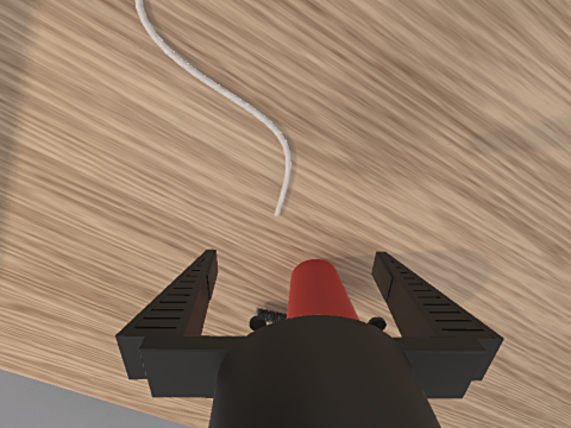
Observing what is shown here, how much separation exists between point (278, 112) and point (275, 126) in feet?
0.041

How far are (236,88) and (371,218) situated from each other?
0.185m

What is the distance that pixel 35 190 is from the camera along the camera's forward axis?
0.281 meters

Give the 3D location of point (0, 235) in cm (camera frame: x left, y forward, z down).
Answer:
(32.1, 30.5, 2.4)

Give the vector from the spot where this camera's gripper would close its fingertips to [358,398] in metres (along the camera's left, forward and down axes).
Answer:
(-0.009, -0.089, 0.012)

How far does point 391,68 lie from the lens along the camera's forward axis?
238 mm

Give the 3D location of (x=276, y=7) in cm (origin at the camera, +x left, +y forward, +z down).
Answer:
(0.7, 21.6, -15.8)

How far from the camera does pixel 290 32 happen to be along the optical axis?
22.4cm

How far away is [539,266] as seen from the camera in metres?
0.338

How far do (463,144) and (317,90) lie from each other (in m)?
0.145

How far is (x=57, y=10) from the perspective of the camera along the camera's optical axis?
0.694 feet

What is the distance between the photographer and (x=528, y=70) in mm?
242

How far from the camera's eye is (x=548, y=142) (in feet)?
0.886

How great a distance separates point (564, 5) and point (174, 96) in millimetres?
311

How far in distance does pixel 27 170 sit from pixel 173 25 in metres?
0.205

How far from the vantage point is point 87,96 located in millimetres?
241

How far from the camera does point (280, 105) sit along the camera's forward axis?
249 mm

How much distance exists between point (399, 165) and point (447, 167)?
4.7 centimetres

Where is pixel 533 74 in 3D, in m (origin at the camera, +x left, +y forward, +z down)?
(-0.204, 0.243, -0.115)
